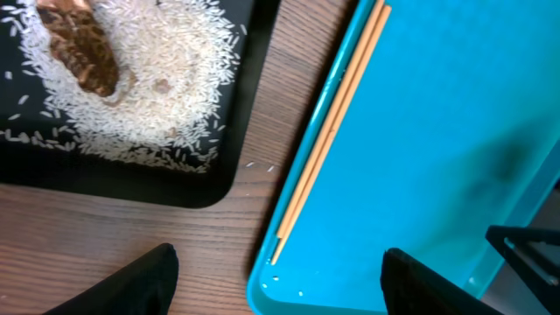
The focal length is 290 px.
axial distance tip to the black tray located at (47, 169) (millimeters) = 92
the teal tray located at (440, 169) side relative to gripper (left/right) = right
the black tray located at (47, 169) horizontal offset from tool tip (millimeters; count right as positive) = -153
end effector to the teal tray located at (440, 169) axial (millimeters) = 182
